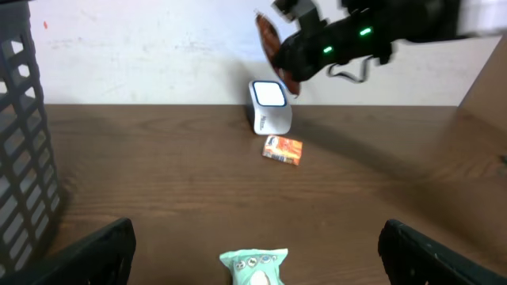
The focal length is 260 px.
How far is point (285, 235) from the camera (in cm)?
38.1
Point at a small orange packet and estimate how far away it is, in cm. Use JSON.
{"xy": [282, 150], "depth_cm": 53.1}
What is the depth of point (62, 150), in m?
0.457
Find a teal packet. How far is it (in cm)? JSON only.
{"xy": [252, 264], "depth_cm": 30.6}
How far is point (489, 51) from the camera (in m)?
0.813
